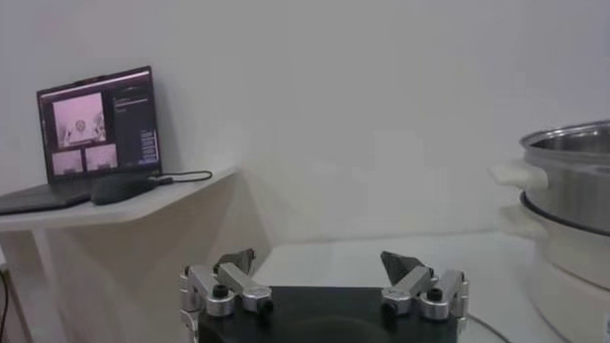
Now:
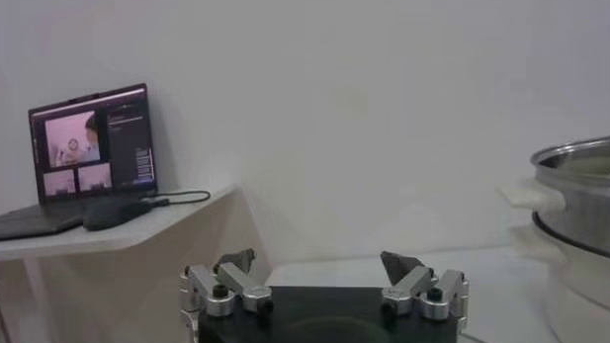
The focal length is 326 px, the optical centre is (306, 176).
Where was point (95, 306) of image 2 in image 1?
[101, 283]
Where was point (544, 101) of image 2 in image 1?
[542, 88]
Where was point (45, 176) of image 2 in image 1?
[54, 156]
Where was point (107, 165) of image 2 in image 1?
[113, 146]
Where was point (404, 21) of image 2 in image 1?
[406, 6]
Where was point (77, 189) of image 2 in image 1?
[84, 168]
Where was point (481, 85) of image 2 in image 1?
[481, 71]
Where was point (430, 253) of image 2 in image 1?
[424, 236]
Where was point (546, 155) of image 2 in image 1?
[536, 139]
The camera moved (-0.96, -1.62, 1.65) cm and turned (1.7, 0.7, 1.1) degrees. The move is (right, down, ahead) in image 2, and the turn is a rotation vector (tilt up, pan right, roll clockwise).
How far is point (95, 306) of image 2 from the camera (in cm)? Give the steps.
Same point in image 1: (101, 283)
Lens distortion: small
With the camera's turn undone = (101, 283) rotated by (-1.7, -0.7, -1.1) degrees = (95, 299)
Shift in y = 299 - 306 = -7 px, too small to triangulate
Depth by eye ≈ 89.9 cm
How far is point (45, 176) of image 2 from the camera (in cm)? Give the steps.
Same point in image 1: (54, 156)
Lens distortion: small
With the camera's turn undone = (54, 156) rotated by (-1.7, -0.7, -1.1) degrees = (48, 170)
Shift in y = 170 - 176 = -6 px, too small to triangulate
Depth by eye ≈ 83.7 cm
